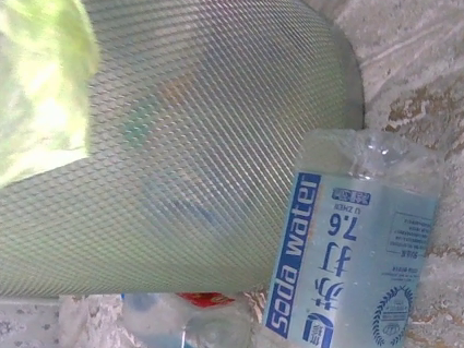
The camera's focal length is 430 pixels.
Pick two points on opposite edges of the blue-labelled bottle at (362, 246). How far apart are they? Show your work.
Real size ≈ 6.4 cm
Edge pixels: (284, 228), (423, 261)
Size in pixels = √((423 - 284)² + (261 - 228)²) = 143 px
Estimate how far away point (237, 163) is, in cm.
21.4
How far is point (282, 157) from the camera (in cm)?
22.8
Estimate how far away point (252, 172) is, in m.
0.221
